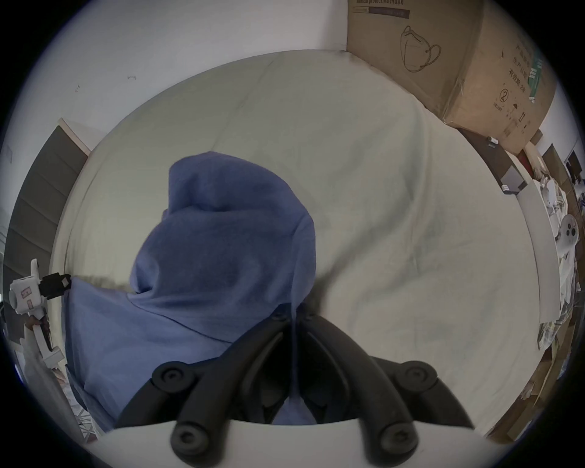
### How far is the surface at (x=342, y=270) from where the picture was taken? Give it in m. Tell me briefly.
Around 0.124 meters.

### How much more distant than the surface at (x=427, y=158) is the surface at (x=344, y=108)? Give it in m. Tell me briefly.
Close to 0.043 meters.

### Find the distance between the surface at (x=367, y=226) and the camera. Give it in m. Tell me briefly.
Somewhere near 0.134 meters.

